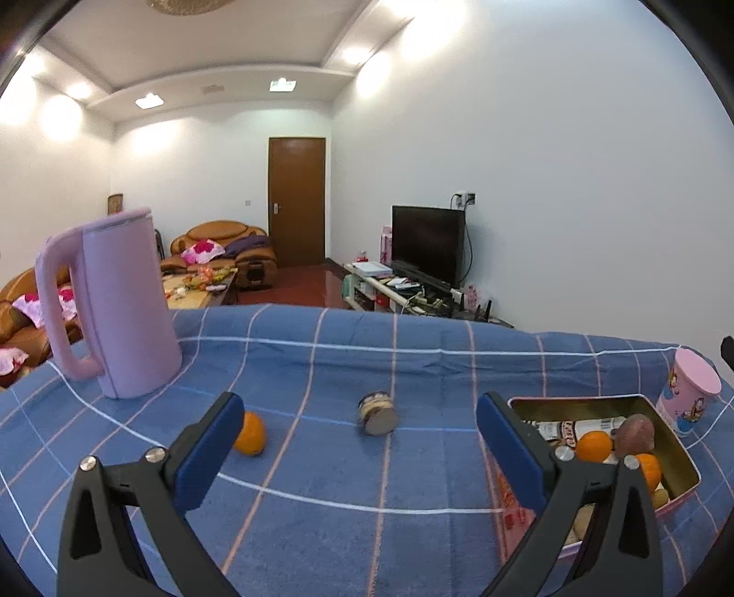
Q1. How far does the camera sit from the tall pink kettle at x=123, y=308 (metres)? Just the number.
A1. 0.232

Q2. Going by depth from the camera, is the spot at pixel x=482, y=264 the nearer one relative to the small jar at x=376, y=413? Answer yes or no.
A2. No

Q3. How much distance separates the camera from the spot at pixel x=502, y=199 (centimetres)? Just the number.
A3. 124.7

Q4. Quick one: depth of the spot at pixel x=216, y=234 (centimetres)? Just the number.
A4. 330.8

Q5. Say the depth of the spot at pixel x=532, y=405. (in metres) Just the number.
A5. 0.214

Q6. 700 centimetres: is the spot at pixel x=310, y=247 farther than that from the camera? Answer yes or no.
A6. No

